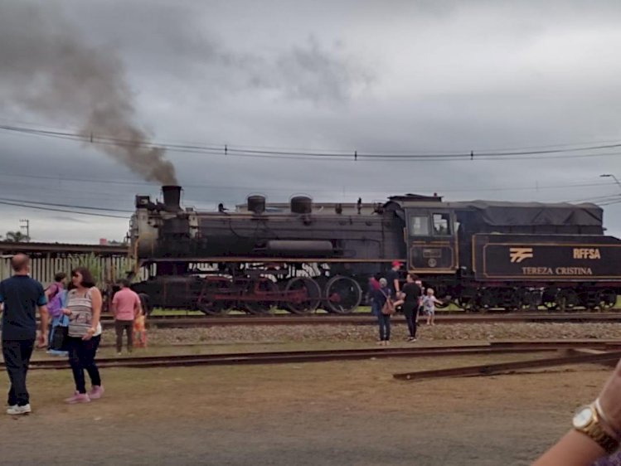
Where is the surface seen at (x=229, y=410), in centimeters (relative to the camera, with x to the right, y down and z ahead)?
(-87, 189, 808)

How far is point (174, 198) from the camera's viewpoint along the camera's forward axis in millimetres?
20982

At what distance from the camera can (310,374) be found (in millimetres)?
10500

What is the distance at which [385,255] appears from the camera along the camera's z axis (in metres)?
21.9

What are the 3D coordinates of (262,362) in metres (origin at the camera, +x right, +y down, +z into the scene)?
(-0.73, 1.97, 11.44)

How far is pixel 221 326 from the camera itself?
16.6 m

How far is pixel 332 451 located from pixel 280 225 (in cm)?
1509

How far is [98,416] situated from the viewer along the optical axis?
25.7 ft

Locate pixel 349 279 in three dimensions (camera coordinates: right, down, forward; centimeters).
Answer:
(109, 129, 2113)

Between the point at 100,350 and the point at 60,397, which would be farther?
the point at 100,350

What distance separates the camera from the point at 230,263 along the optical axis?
20.3 metres

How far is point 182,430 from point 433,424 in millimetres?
2394

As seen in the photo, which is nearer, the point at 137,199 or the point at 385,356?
the point at 385,356

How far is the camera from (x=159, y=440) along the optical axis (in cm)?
671

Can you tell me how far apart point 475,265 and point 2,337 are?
16.1m

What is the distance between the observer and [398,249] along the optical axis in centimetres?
2199

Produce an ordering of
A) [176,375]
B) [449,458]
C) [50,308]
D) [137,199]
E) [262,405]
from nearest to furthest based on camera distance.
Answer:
[449,458] < [262,405] < [176,375] < [50,308] < [137,199]

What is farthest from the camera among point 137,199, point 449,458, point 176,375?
point 137,199

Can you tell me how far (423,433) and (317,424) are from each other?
106 centimetres

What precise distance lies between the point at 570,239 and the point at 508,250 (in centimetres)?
222

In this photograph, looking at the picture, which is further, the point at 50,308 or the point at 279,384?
the point at 50,308

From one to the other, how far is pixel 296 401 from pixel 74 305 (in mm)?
2707

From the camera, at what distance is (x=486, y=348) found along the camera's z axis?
42.1 ft
